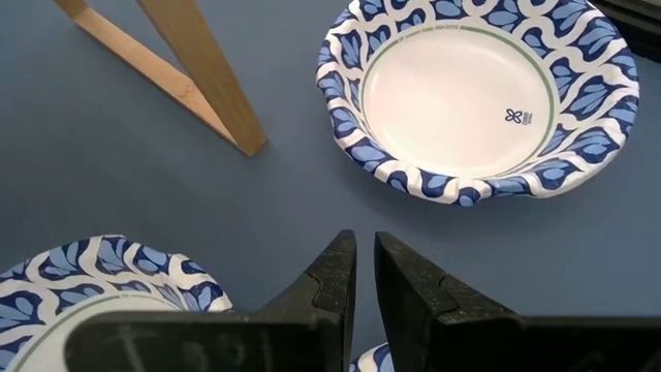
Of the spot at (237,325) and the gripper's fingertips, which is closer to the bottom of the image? The spot at (237,325).
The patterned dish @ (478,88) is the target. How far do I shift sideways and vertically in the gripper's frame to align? 92 millimeters to the right, 38 millimeters up.
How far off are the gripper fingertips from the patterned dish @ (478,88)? 185 millimeters.
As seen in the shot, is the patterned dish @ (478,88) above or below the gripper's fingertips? Above.
